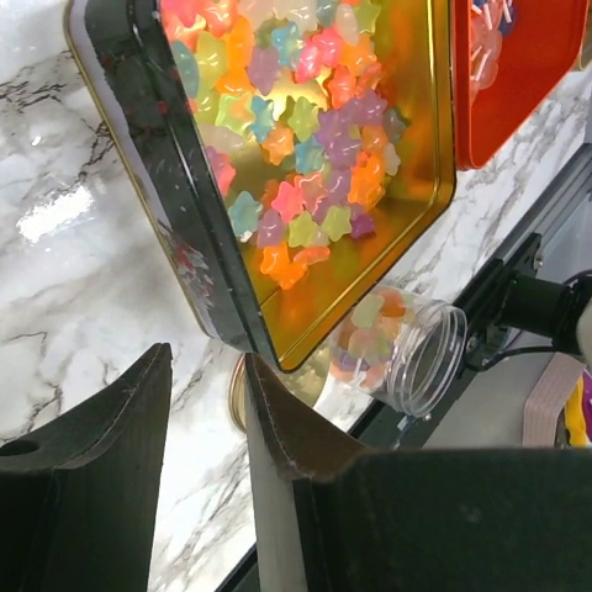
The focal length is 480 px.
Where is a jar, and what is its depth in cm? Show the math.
Position in the image: (397, 348)
Edges: (372, 395), (422, 296)
Span in pixels = sqrt((422 - 372)^2 + (395 - 296)^2) = 111 px
True span: about 7.7 cm
Distance = focal length * true span / span in pixels = 480 * 7.7 / 111 = 33.3 cm
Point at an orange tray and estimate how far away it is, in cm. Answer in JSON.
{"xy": [542, 46], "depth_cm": 36.8}
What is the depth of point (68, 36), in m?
0.170
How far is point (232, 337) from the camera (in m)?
0.230
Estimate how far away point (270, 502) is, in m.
0.073
